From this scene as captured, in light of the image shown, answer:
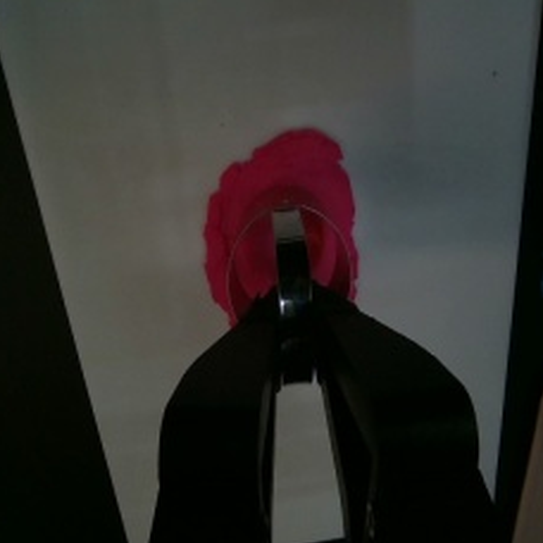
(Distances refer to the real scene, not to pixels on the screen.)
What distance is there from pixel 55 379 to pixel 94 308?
0.154ft

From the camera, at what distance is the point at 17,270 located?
0.217 meters

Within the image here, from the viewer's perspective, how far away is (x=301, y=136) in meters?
0.205

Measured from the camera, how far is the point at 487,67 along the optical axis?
20.5cm

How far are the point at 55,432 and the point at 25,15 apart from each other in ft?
0.617

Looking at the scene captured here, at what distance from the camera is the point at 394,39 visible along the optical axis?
20.0cm

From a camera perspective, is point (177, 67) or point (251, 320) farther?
point (177, 67)

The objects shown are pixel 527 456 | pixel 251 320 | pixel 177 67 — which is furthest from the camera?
pixel 527 456

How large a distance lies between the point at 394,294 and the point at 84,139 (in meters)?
0.194

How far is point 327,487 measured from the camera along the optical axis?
10.70 inches

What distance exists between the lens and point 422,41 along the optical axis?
0.660 ft

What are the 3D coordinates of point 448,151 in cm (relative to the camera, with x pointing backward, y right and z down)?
(-21.6, 10.4, -5.3)

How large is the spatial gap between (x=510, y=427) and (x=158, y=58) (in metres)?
0.297

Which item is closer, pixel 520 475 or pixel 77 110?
pixel 77 110

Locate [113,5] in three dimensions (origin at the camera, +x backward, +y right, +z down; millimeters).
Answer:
(-187, -81, -102)

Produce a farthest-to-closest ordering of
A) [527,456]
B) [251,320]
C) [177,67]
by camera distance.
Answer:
[527,456] → [177,67] → [251,320]

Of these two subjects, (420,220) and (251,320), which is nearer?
(251,320)

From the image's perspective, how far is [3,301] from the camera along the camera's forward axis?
0.222 metres

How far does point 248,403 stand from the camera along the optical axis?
0.247 ft

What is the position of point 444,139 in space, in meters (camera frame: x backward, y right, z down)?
(-0.214, 0.100, -0.058)

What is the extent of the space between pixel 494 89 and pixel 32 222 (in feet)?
0.885

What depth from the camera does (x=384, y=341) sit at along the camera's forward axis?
0.309 feet
